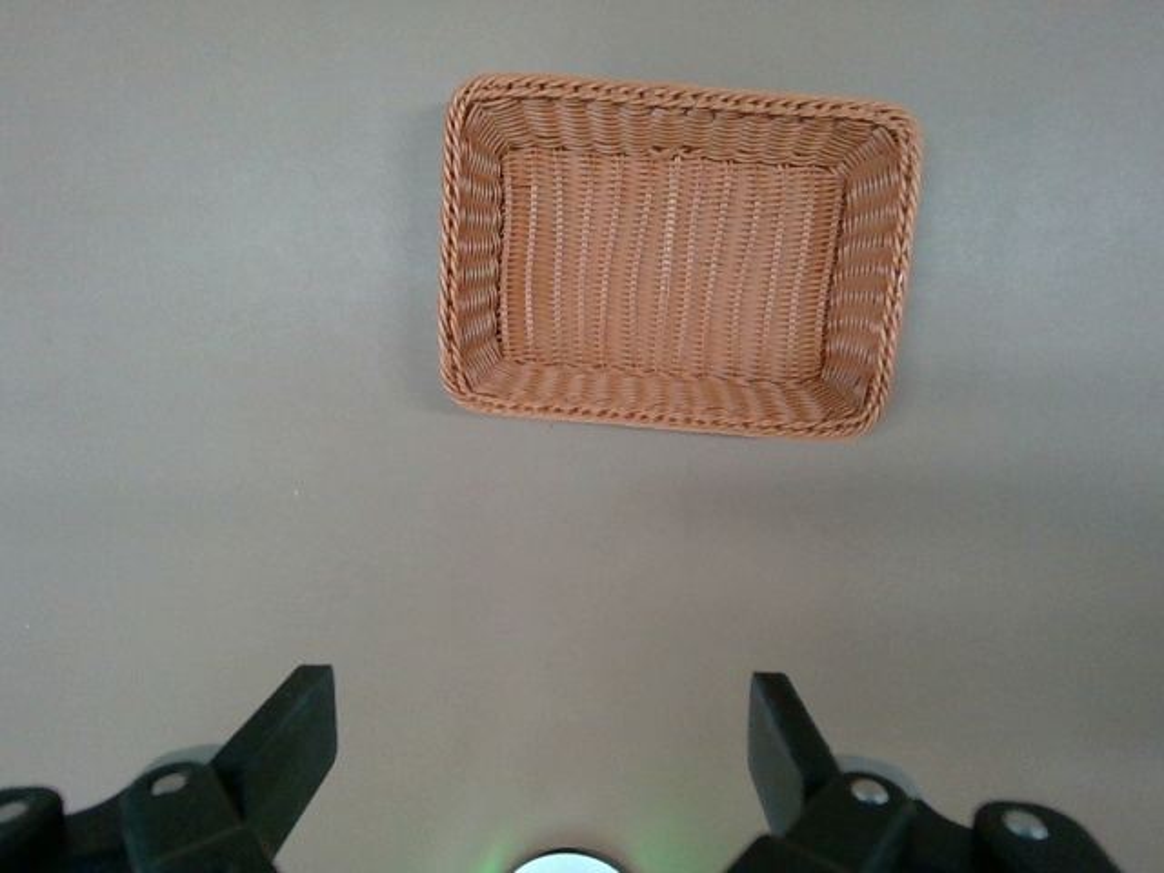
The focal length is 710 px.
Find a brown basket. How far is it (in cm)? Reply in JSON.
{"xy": [673, 255], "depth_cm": 57.4}
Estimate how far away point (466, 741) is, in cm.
67.2
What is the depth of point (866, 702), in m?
0.655
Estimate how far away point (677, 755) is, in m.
0.670
